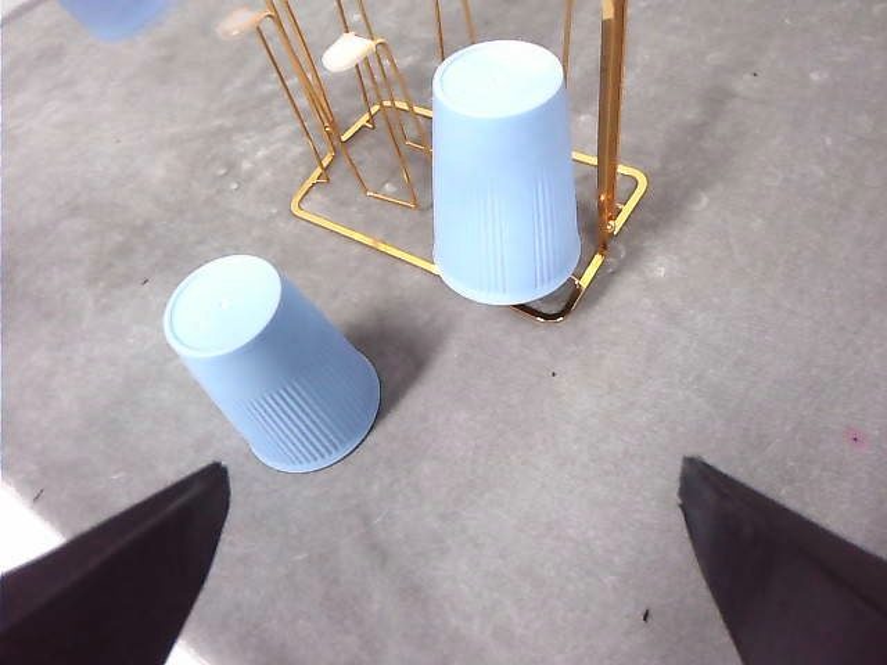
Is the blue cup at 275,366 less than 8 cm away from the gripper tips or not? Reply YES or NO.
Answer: NO
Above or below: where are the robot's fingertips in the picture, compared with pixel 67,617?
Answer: above
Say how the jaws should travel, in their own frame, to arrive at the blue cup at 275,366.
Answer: left: 8.1 cm; down: 4.4 cm; forward: 15.1 cm
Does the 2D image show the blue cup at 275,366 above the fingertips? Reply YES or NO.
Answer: YES
